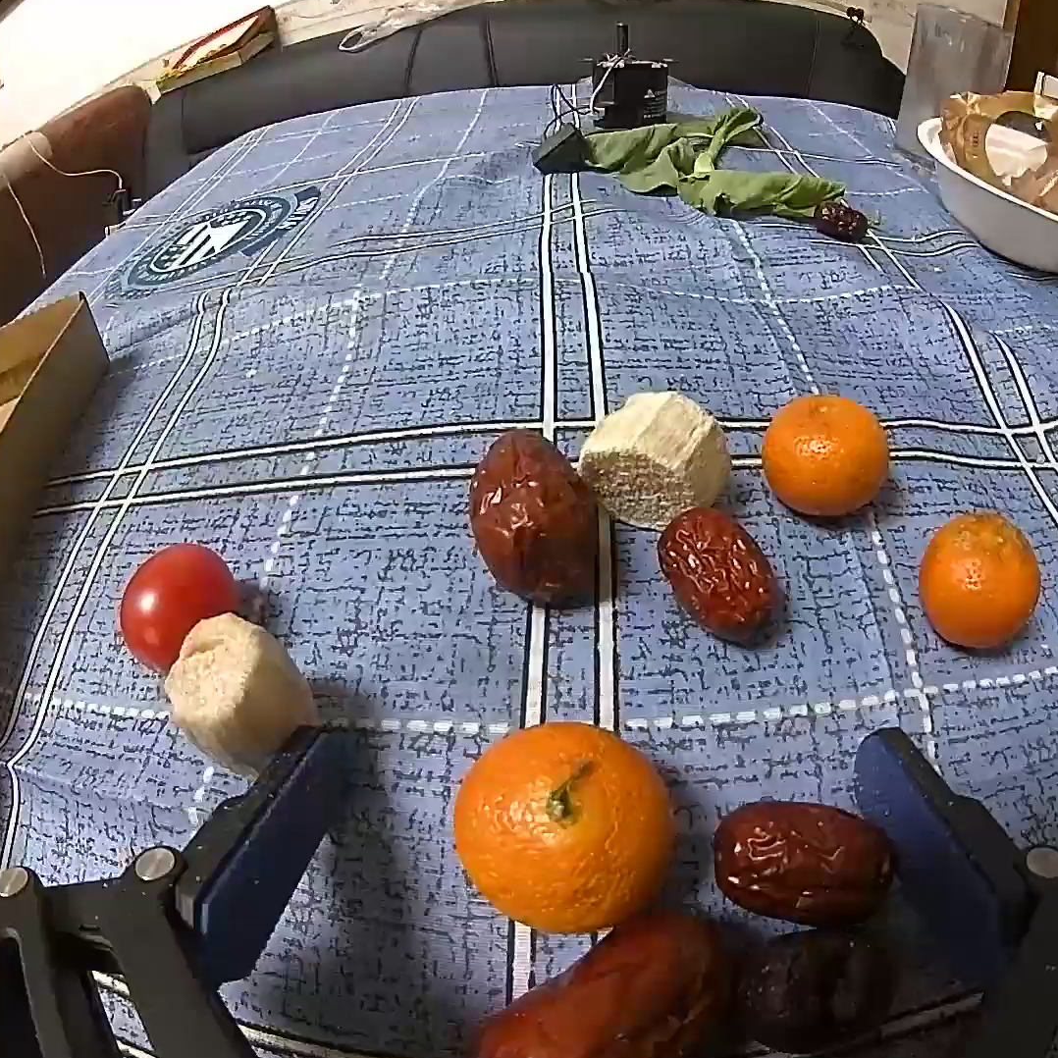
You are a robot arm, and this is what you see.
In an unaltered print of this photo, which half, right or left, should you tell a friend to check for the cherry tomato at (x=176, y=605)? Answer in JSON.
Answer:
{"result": "left"}
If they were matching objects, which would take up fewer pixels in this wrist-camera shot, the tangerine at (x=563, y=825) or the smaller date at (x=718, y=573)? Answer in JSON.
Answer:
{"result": "the smaller date"}
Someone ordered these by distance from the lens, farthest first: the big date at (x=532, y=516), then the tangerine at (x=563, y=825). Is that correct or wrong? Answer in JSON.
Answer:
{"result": "correct"}
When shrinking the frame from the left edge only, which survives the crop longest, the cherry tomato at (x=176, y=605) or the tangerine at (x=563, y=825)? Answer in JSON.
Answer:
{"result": "the tangerine"}
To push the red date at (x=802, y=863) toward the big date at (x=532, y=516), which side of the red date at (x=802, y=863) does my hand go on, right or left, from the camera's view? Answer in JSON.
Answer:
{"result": "right"}
